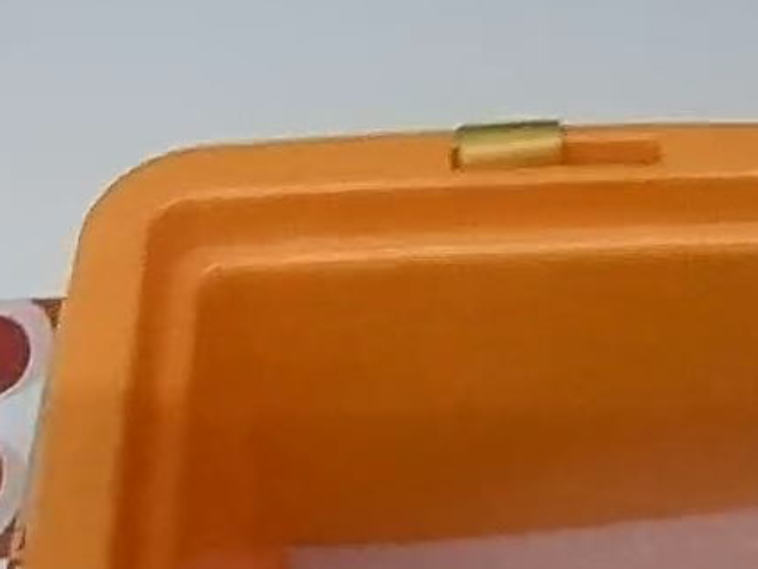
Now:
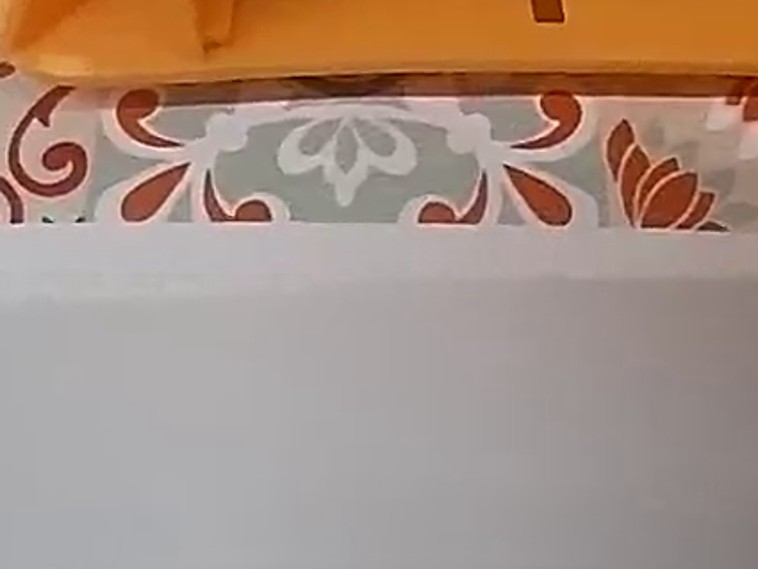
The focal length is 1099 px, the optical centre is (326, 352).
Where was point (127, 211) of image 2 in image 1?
out of view
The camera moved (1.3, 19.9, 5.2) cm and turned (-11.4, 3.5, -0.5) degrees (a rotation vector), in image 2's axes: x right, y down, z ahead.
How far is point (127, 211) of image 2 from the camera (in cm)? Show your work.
In image 1: out of view, so can't triangulate
Depth ≈ 18.9 cm
